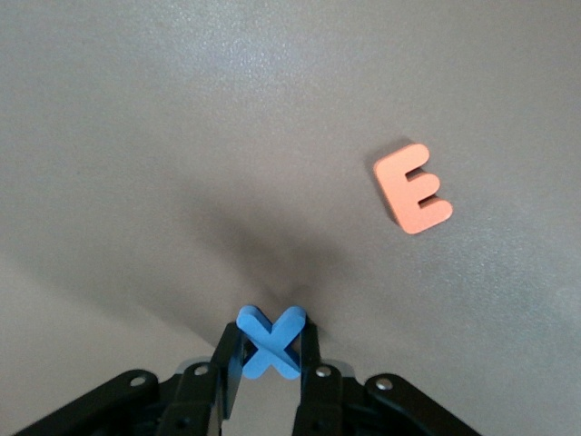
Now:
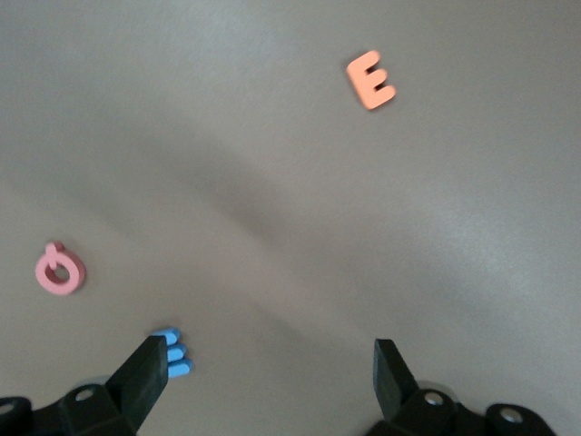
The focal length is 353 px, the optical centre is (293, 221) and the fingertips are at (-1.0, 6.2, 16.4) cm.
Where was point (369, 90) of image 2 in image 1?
[411, 205]
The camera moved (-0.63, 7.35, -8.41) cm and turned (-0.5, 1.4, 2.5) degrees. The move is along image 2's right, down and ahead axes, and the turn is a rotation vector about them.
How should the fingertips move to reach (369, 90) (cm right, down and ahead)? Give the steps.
Same point in image 1: (411, 205)
Lens distortion: small
Without the rotation = (411, 205) rotated by (0.5, -1.4, -2.5) degrees = (401, 197)
Shift in y = 197 - 90 = 107 px
Pixels from centre = 197 - 221 = -24 px
Depth = (focal length * move down - pixels from centre * move ahead) / shift = (353 * 7.35 - (-24) * (-8.41)) / 107 = (2594.55 - 201.84) / 107 = 2392.71 / 107 = 22.4 cm
Right of the camera ~ 4.9 cm
Down from the camera ~ -8.4 cm
Offset = (right, down, depth) - fingertips = (4.9, -8.4, 22.4) - (-1.0, 6.2, 16.4) = (5.9, -14.6, 6.0) cm
Between the fingers? no
